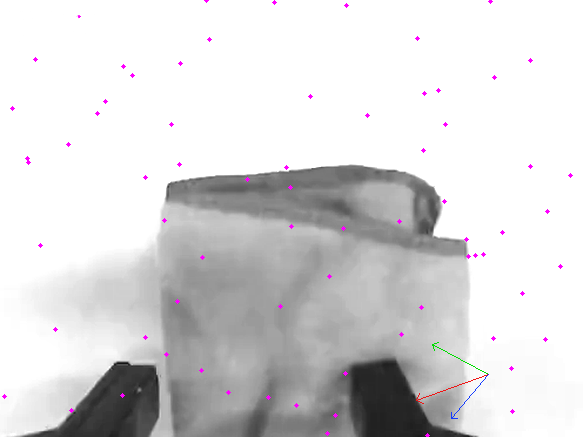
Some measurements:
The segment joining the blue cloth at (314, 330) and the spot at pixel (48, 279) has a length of 4.6 inches.
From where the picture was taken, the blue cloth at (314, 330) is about 5.6 inches away.
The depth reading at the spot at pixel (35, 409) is 7.5 inches.
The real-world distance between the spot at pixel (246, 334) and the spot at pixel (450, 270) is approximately 2.6 inches.
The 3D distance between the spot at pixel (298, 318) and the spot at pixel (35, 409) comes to 5.2 inches.
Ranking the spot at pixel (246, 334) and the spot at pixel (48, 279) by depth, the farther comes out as the spot at pixel (48, 279).
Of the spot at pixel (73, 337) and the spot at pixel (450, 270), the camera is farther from the spot at pixel (73, 337).
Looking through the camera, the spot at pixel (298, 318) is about 5.6 inches away.
